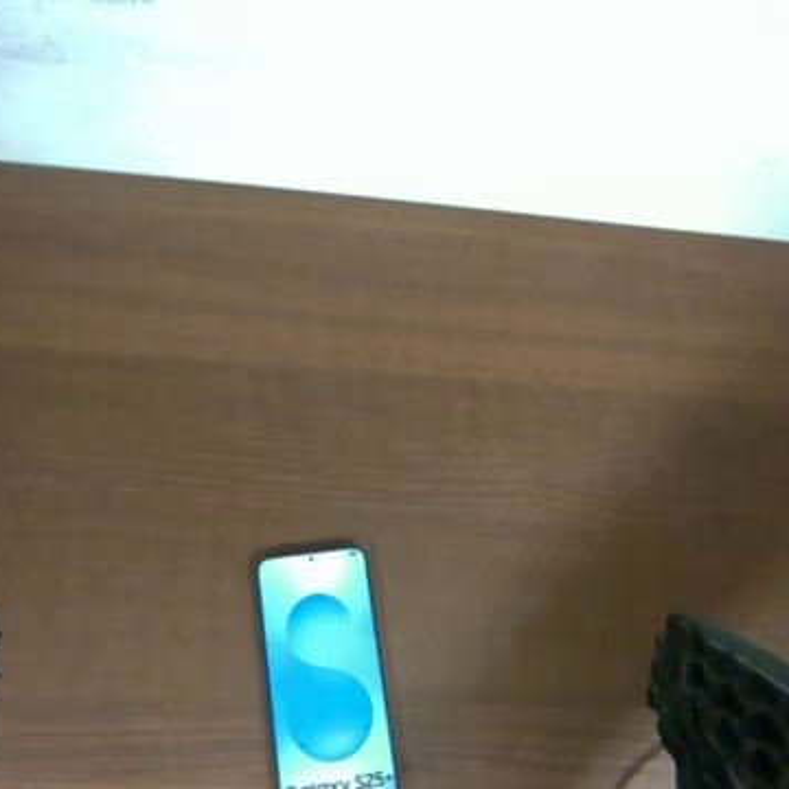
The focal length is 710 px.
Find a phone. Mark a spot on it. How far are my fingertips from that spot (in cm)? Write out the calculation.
Where the fingertips would meet: pixel (329, 647), depth ≈ 9.5 cm
Phone: pixel (332, 737), depth ≈ 44.8 cm
Ahead = object depth − fingertip depth = 44.8 − 9.5 = 35.3 cm
Right of the fingertips ≈ -0.2 cm
Down from the fingertips ≈ 18.2 cm
Distance = √(ahead² + right² + down²) = √(35.3² + (-0.2)² + 18.2²) = 39.7 cm
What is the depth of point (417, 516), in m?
0.503
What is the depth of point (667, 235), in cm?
60.1
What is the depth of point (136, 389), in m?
0.502
